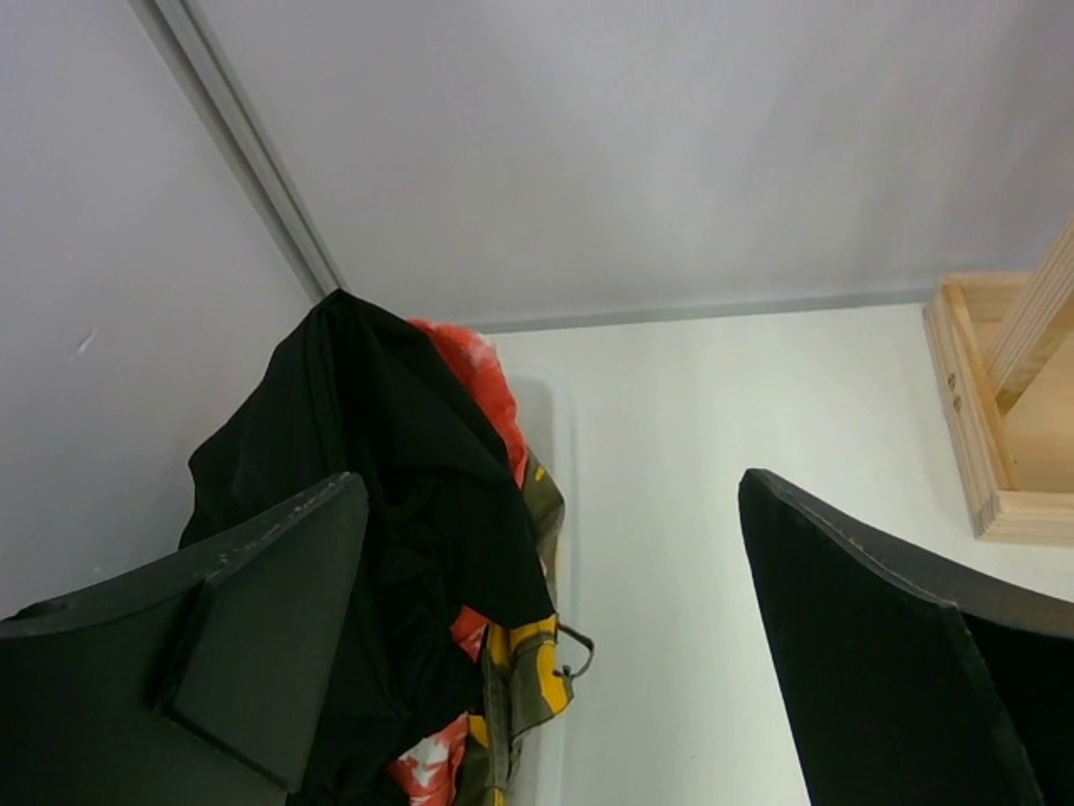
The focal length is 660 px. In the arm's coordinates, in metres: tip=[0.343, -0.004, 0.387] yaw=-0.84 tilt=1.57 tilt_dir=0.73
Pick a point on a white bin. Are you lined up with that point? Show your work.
White bin: at (563, 487)
Going straight down, the gripper lands at: (637, 792)
Error right in the picture ≈ -0.032 m
Error up in the picture ≈ 0.165 m
Picture right, in the arm's axes = (cos(yaw), sin(yaw)) = (cos(-0.84), sin(-0.84)) = (0.667, -0.745)
Picture up, in the arm's axes = (-sin(yaw), cos(yaw)) = (0.745, 0.667)
Move = error right * picture right + error up * picture up = -0.032 * (0.667, -0.745) + 0.165 * (0.745, 0.667) = (0.102, 0.134) m
Target = tip + move = (0.343, -0.004) + (0.102, 0.134) = (0.445, 0.130) m
Length of the move = sqrt(0.102^2 + 0.134^2) = 0.168 m
Lined up (within 0.02 m)? 0.168 >= 0.02, so no
